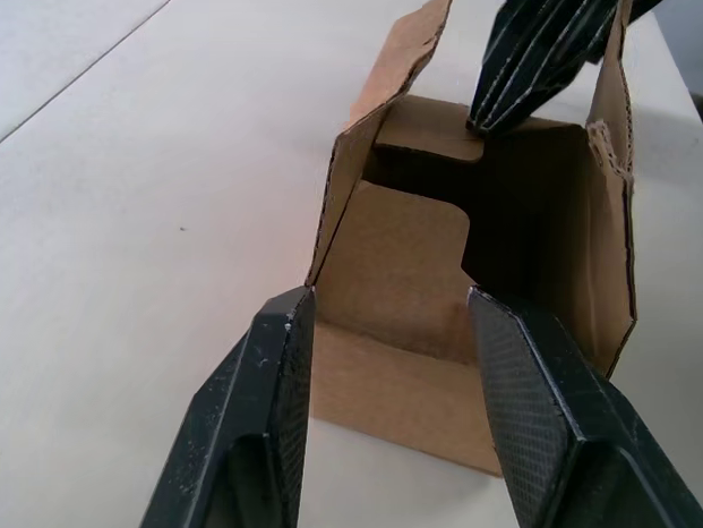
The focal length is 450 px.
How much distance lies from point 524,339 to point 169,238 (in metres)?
0.16

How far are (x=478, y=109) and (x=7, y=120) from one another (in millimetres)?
211

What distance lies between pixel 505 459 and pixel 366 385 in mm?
50

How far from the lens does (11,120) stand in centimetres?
20.6

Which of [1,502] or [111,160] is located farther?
[111,160]

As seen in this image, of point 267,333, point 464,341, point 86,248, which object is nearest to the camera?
point 267,333

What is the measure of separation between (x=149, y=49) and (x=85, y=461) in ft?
0.75

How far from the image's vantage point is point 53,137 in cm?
20.8

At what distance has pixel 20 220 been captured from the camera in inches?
7.07

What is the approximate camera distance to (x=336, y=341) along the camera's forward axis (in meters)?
0.11

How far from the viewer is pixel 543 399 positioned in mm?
62

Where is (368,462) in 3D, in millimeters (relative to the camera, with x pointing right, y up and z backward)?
(5, -59, -132)

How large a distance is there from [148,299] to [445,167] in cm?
11.9

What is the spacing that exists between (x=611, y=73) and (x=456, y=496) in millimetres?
120

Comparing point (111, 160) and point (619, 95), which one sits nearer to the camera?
point (619, 95)

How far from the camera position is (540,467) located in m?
0.06

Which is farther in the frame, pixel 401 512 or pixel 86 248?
pixel 86 248

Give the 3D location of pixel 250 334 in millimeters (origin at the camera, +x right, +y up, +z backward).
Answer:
(-16, -11, -72)

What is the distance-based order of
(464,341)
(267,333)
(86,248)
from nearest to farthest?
1. (267,333)
2. (464,341)
3. (86,248)

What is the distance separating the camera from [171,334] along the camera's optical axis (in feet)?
0.52

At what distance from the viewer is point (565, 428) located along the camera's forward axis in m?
0.06

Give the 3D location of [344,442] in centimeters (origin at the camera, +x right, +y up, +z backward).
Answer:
(-0.2, -5.4, -13.5)

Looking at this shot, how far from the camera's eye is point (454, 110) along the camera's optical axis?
0.14 metres
